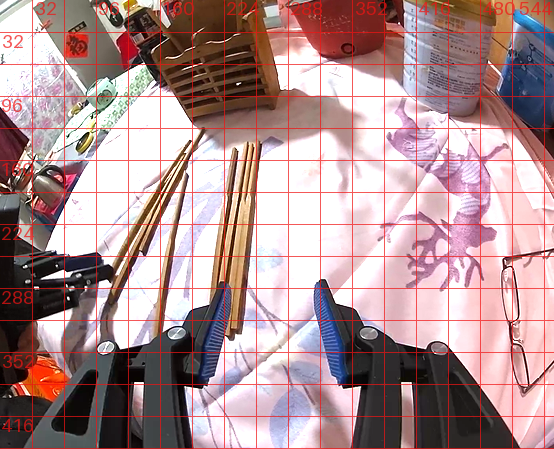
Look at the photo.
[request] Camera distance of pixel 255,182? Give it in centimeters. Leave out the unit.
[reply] 24.6
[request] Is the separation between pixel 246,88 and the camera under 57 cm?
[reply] Yes
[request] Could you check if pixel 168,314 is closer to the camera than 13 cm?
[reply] No
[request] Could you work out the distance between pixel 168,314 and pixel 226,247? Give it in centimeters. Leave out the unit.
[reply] 8.4
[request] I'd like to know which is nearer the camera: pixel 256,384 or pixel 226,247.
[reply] pixel 256,384
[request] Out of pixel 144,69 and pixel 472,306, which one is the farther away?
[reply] pixel 144,69
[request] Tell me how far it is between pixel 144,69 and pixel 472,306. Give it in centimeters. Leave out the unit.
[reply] 217.6
